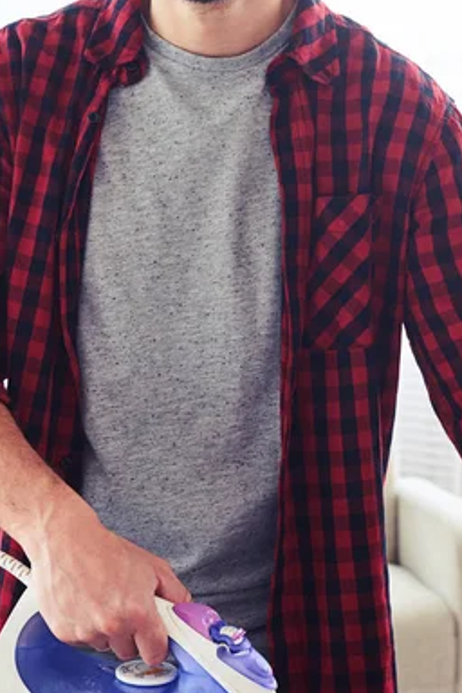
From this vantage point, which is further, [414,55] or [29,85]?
[414,55]

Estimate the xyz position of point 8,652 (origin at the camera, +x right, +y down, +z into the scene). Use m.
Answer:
(-0.18, 0.24, 1.09)

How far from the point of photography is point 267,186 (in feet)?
4.36

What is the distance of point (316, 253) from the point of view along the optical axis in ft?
4.31

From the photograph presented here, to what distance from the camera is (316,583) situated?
1.35m

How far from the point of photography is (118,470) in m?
1.31

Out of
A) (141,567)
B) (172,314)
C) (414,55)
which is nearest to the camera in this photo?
(141,567)

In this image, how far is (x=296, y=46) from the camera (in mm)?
1335

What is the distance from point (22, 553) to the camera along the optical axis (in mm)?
1320

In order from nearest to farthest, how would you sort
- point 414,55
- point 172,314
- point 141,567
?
1. point 141,567
2. point 172,314
3. point 414,55

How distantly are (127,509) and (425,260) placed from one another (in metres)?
0.37

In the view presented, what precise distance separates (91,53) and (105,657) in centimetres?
59

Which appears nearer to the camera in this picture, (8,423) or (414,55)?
(8,423)

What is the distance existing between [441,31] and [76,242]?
235cm

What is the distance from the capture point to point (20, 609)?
109 centimetres

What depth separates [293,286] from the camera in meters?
1.28

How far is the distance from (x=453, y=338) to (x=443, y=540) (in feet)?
4.95

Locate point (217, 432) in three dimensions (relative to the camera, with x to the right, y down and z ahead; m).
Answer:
(-0.01, 0.08, 1.30)

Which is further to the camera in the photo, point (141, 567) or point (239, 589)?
point (239, 589)

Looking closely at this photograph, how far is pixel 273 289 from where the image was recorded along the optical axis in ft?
4.26

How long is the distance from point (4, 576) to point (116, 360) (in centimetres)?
24

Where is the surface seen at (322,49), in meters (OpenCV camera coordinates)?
(0.09, -0.29, 1.34)

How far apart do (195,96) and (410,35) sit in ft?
7.42
